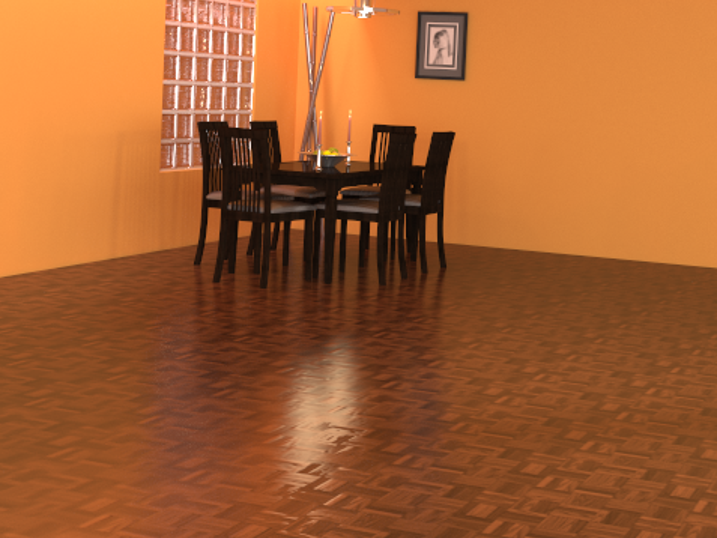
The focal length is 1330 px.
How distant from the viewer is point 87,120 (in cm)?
732

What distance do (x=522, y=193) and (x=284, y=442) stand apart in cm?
511

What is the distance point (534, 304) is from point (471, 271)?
114 cm

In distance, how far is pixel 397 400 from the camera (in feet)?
14.8

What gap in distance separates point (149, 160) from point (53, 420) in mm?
3932

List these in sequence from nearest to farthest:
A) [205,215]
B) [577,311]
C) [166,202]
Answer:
1. [577,311]
2. [205,215]
3. [166,202]

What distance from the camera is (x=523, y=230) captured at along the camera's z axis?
8811 millimetres

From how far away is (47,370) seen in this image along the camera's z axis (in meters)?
4.78

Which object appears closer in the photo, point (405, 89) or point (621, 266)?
point (621, 266)

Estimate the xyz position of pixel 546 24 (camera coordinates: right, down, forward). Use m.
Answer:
(1.23, -1.60, 8.59)

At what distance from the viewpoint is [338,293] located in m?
6.70

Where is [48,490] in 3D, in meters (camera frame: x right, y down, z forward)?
(-0.77, 0.55, 3.44)

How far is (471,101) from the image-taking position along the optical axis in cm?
887

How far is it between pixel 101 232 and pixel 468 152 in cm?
263

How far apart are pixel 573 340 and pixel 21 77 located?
311cm

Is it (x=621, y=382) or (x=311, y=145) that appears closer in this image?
(x=621, y=382)

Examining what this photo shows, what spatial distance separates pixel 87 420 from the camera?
13.5 feet

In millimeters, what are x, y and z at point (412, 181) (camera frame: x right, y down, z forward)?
(323, -524, 7910)

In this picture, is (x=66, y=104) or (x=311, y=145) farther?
(x=311, y=145)

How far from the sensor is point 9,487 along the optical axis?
3.45 meters

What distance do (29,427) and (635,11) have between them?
5.51 metres

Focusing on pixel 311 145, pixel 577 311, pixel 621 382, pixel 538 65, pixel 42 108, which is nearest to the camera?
pixel 621 382

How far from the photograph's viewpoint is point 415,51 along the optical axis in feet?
29.5
